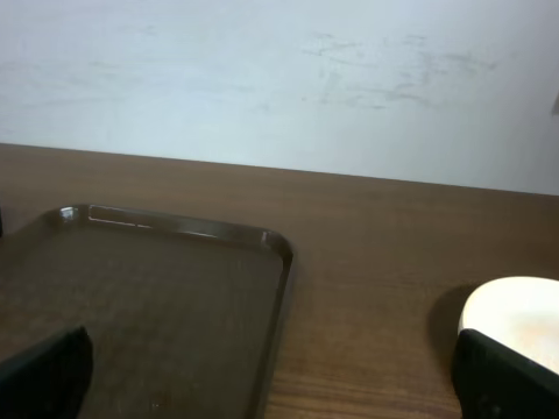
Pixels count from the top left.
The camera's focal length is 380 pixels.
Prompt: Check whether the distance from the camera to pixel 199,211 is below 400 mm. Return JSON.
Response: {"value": false}

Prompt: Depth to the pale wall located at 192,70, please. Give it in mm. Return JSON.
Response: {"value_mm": 575}

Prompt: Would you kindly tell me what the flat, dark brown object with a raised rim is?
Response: A tray

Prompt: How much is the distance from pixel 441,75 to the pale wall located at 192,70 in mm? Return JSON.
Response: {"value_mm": 369}

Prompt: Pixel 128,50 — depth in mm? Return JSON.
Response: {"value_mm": 570}

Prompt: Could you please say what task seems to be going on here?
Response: Possibly moving items on a table

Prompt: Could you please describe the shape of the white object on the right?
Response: It looks round, though part of it is out of view.

